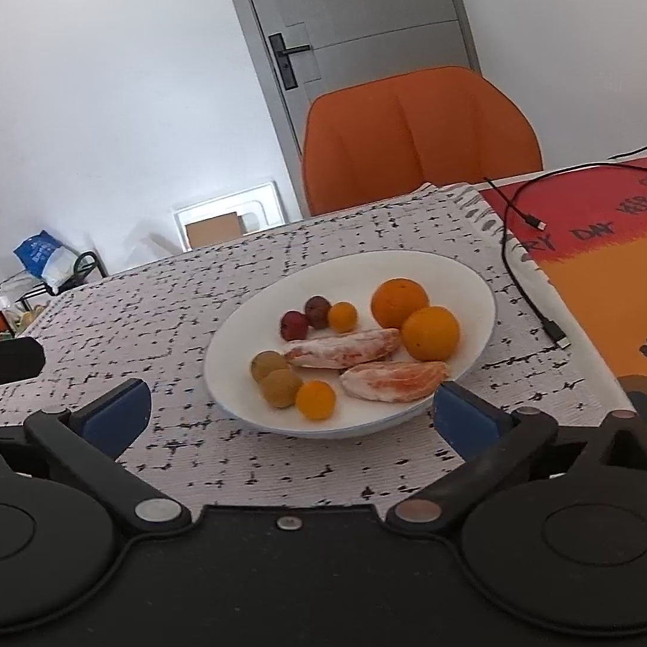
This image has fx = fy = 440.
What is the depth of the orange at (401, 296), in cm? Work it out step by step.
Real span ≈ 4.0 cm
Endpoints: (375, 318), (418, 284)
Span in the image = sqrt((418 - 375)^2 + (318 - 284)^2) = 55 px
Distance = focal length * real span / span in the image = 440 * 4.0 / 55 = 32.0 cm
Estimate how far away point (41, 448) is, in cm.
7.1
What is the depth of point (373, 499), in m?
0.21
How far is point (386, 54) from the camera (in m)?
1.55
